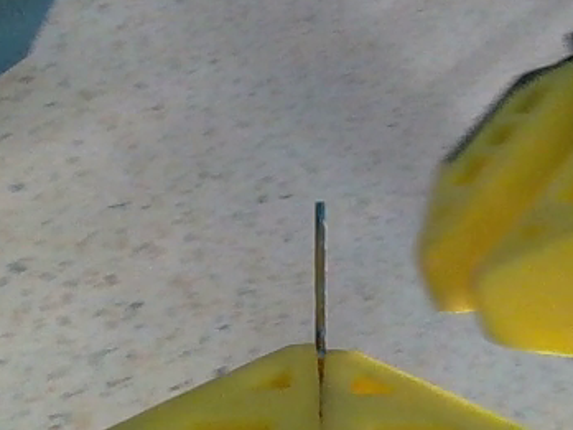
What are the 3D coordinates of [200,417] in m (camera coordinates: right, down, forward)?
(-0.009, 0.022, 0.074)

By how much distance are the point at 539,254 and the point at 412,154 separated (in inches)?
8.64

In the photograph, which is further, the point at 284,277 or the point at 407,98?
the point at 407,98

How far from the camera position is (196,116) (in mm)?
257

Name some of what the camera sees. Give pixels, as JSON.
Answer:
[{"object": "key", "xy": [321, 287]}]

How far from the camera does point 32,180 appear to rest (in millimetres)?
211

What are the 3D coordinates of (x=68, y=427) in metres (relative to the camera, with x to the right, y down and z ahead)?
(-0.063, 0.061, 0.193)

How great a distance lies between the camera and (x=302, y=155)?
28.1 centimetres

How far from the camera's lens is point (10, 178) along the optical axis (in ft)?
0.681

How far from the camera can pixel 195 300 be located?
0.749ft

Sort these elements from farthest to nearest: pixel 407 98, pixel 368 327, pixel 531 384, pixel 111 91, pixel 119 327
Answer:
pixel 407 98, pixel 531 384, pixel 368 327, pixel 111 91, pixel 119 327

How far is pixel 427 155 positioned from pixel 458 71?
79mm

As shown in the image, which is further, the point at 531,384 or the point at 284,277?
the point at 531,384

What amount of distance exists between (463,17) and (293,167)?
0.666ft

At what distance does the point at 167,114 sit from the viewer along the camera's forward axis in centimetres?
24.9

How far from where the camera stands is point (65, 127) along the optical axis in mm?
224

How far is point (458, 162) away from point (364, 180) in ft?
0.473

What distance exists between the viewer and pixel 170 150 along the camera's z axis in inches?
9.62
